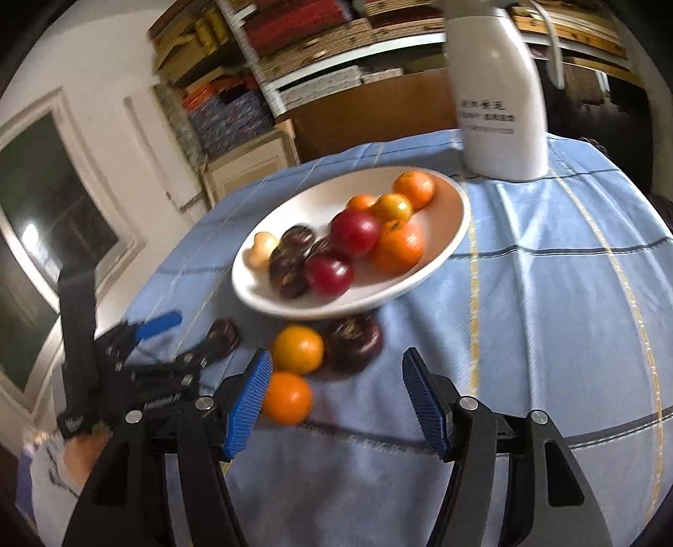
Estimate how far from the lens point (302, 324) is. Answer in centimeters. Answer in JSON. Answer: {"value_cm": 22.6}
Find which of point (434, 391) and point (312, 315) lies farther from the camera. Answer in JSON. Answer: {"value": "point (312, 315)"}
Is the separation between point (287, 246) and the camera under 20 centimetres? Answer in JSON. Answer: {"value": false}
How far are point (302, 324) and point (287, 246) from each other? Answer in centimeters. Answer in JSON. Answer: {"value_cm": 8.7}
